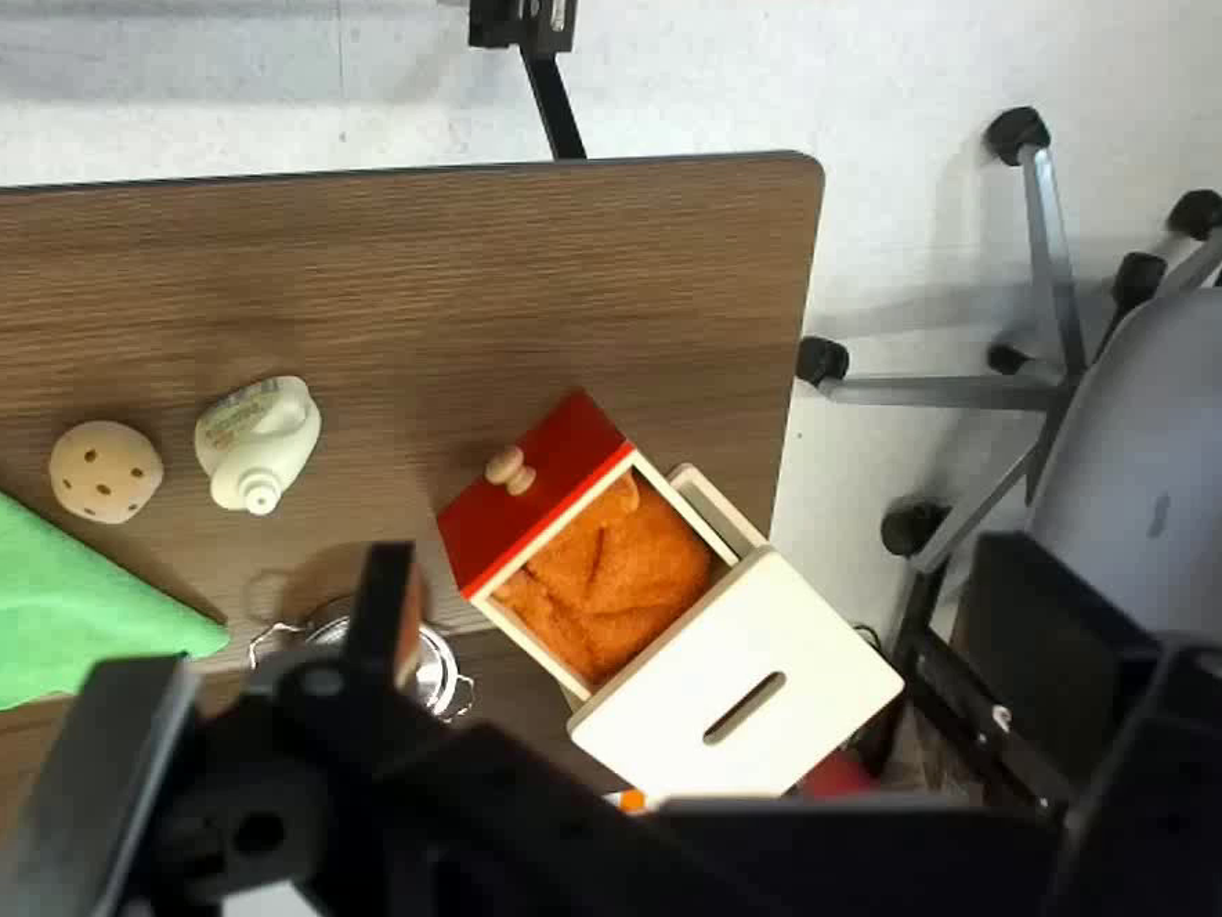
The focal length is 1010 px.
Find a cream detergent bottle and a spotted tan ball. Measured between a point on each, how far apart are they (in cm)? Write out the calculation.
Cream detergent bottle: at (260, 441), depth ≈ 47.7 cm
Spotted tan ball: at (108, 473), depth ≈ 48.7 cm
Offset across the image ≈ 7.7 cm
Depth offset = 48.7 - 47.7 = 1.0 cm
Distance = √(offset across the image² + depth offset²) = √(7.7² + 1.0²) = 7.8 cm
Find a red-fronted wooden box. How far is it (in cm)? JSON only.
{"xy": [720, 657], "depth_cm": 52.1}
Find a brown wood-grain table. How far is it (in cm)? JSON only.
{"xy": [472, 270], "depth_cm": 52.4}
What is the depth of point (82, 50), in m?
1.054
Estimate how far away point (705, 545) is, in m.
0.534
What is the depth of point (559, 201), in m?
0.519
